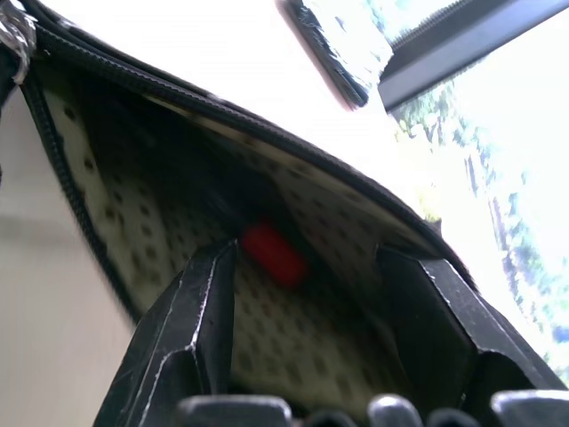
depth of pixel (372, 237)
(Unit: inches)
3.6 inches.
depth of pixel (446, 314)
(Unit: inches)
2.5 inches.
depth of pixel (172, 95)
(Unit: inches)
2.9 inches.
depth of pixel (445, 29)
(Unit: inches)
30.1 inches.
